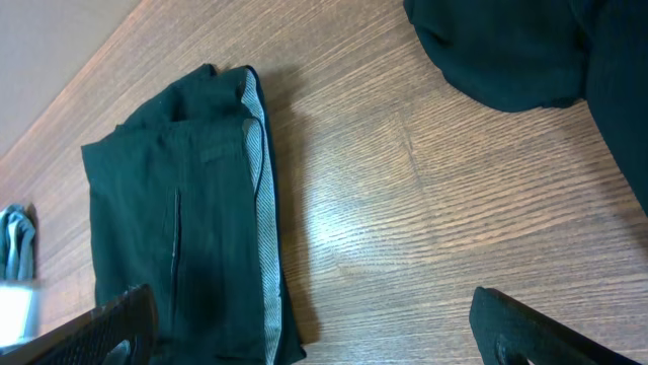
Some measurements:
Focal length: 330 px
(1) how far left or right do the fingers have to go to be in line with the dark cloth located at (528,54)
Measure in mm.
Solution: About 107 millimeters right.
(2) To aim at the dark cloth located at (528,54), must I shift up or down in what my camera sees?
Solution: Up, in its own frame.
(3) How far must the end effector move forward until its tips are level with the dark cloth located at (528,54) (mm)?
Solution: 111 millimeters more.
